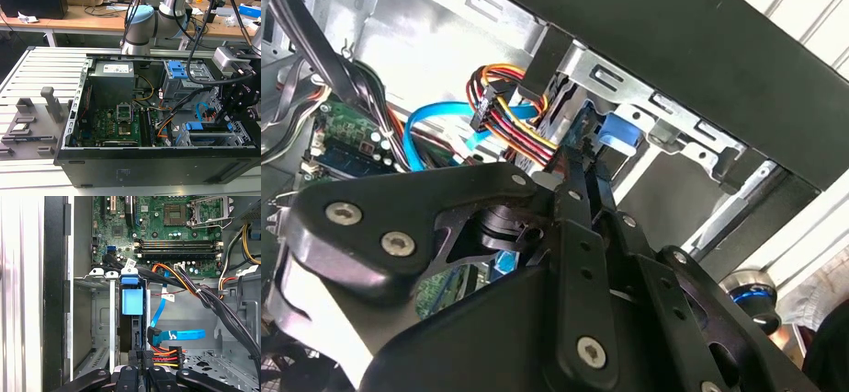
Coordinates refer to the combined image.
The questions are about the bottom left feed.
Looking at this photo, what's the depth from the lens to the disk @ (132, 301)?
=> Somewhere near 6.5 inches.
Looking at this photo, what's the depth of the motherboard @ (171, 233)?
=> Somewhere near 12.1 inches.
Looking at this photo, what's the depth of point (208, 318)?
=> Somewhere near 12.6 inches.
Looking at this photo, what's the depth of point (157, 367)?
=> Somewhere near 4.5 inches.
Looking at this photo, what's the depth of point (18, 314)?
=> Somewhere near 13.2 inches.
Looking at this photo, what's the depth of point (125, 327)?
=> Somewhere near 6.7 inches.
